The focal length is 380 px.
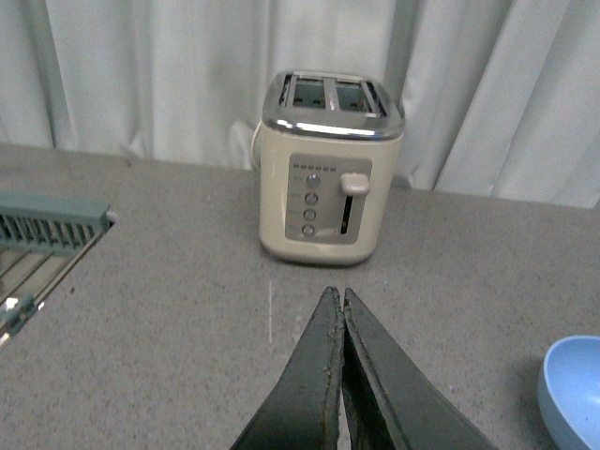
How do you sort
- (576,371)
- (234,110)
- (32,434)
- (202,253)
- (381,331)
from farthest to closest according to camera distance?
(234,110) → (202,253) → (576,371) → (32,434) → (381,331)

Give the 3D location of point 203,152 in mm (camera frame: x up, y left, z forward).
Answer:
(142, 173, 677)

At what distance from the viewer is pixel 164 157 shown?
27.08 inches

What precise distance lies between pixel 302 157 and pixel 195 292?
193 millimetres

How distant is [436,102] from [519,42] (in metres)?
0.129

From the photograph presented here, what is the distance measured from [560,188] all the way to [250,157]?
54.7cm

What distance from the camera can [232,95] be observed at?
0.622 meters

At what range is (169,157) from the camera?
27.12 inches

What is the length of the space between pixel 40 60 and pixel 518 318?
82.0cm

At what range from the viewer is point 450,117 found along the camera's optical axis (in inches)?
23.69

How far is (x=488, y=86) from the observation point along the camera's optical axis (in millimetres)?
548

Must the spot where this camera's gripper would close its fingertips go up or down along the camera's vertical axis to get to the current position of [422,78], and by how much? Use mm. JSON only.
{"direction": "up", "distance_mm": 239}

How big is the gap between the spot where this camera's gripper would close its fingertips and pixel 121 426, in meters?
0.283

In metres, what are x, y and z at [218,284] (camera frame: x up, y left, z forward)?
(-0.063, 0.094, 0.438)

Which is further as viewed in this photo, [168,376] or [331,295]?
[168,376]

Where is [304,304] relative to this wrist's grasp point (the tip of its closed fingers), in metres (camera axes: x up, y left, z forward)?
(-0.064, 0.005, 0.320)

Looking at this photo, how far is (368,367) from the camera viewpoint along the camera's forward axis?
70mm

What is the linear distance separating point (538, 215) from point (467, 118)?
0.217m

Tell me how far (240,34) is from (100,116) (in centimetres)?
29.2

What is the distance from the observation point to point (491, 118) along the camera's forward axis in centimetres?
57.7

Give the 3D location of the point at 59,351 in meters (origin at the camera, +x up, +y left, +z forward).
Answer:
(-0.114, 0.227, 0.350)

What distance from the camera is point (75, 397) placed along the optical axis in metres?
0.313

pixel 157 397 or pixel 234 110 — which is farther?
pixel 234 110

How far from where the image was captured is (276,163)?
1.290 ft

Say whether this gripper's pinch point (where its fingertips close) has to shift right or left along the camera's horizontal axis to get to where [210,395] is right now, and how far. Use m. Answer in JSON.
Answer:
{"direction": "left", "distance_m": 0.088}

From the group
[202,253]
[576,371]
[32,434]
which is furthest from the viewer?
[202,253]

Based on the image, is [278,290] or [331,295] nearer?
[331,295]
